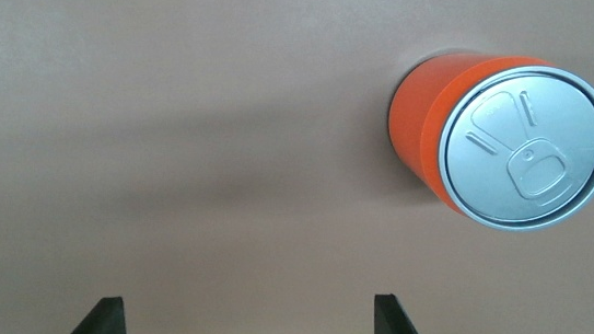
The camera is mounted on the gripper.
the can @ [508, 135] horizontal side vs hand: right
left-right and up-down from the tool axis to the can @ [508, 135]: 232 millimeters to the right / 43 millimeters up
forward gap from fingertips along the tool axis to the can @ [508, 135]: 242 millimeters
